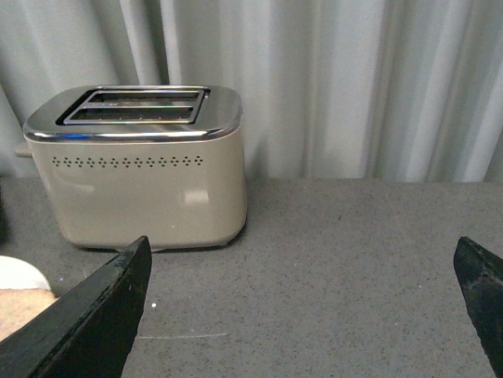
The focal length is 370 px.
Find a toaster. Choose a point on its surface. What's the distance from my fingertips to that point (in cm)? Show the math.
Where the fingertips would meet: at (294, 246), depth ≈ 10.0 cm
Toaster: at (135, 161), depth ≈ 40.9 cm
Ahead = object depth - fingertip depth = 40.9 - 10.0 = 30.9 cm
Right of the fingertips ≈ -15.1 cm
Down from the fingertips ≈ -2.5 cm
Distance = sqrt(ahead^2 + right^2 + down^2) = sqrt(30.9^2 + (-15.1)^2 + (-2.5)^2) = 34.5 cm
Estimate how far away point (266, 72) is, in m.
0.57
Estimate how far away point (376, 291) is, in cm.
43.8
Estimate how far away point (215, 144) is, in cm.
40.9
